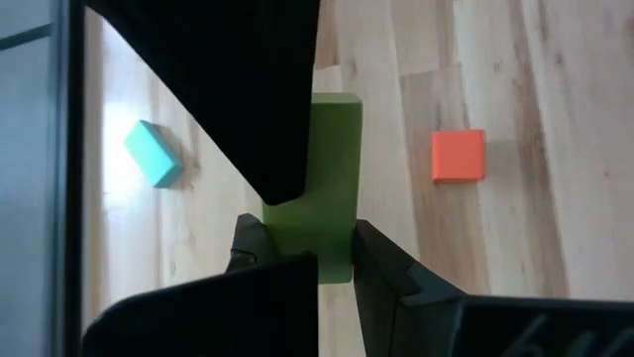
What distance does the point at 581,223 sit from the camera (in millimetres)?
193

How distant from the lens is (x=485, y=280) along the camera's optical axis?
0.676 feet

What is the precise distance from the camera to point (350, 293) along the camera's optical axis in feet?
0.757

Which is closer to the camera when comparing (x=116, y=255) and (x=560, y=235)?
(x=560, y=235)

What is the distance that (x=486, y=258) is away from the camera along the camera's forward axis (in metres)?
0.207

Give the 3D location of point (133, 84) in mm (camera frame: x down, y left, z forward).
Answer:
(-95, 184, 314)

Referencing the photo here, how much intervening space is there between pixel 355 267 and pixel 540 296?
16.8 centimetres

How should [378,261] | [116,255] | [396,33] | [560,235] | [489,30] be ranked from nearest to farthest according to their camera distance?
[378,261]
[560,235]
[489,30]
[396,33]
[116,255]

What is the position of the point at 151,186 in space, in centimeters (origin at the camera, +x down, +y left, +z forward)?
(0.5, 15.5, 29.5)

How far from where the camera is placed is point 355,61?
24.8 cm

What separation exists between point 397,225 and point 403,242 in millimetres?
12

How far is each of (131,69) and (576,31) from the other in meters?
0.371

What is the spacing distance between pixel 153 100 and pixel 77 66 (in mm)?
106

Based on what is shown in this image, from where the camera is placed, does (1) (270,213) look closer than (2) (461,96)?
Yes

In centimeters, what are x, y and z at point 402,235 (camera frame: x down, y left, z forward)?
(3.8, -5.8, 22.4)

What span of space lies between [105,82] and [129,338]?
370 millimetres

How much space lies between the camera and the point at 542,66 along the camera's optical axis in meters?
0.208

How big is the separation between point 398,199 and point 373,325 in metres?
0.158

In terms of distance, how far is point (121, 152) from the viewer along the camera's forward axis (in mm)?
310

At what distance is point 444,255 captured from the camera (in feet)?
0.705

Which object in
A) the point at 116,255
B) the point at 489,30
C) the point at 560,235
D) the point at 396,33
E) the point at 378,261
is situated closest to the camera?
the point at 378,261

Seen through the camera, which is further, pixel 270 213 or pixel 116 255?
pixel 116 255

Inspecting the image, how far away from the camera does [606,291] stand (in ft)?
0.611
